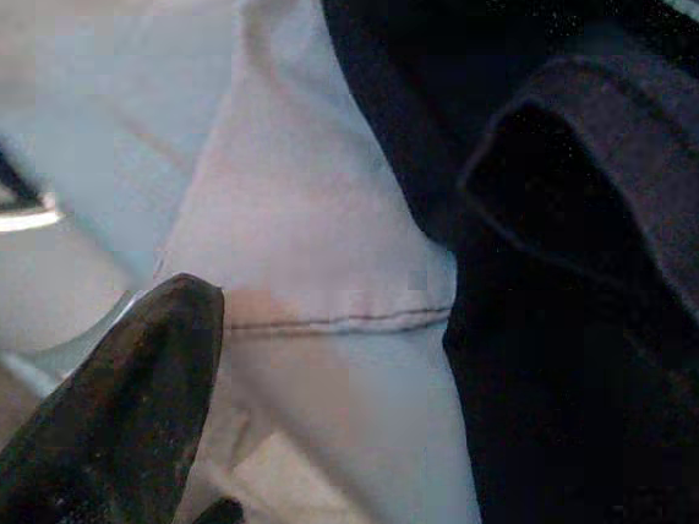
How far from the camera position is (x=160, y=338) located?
0.242 feet

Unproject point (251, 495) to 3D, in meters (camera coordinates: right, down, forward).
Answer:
(-0.150, 0.357, 0.763)

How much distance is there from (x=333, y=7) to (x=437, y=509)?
137 mm

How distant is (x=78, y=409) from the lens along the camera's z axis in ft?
0.204

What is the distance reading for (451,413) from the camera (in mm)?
101

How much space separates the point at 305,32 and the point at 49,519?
144 mm

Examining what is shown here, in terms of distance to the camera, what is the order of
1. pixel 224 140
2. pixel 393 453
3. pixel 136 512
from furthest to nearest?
pixel 224 140 → pixel 393 453 → pixel 136 512

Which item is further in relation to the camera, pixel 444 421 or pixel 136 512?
pixel 444 421

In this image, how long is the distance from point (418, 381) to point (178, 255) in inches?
2.51

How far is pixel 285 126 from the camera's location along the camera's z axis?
138 mm

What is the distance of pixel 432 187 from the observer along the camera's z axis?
122mm

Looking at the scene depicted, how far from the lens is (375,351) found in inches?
4.21

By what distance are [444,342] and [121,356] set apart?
0.212 ft

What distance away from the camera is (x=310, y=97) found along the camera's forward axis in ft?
0.472

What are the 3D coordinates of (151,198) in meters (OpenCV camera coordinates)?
(-0.056, -0.018, 0.141)

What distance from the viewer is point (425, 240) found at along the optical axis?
0.118 meters

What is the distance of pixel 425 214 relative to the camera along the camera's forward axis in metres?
0.121

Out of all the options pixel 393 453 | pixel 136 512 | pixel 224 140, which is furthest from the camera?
pixel 224 140

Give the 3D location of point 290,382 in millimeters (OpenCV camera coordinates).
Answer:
(-13, 26, 109)

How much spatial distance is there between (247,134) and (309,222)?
3.5 centimetres

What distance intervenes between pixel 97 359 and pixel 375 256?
0.063 m

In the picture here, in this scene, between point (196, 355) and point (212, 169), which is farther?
point (212, 169)
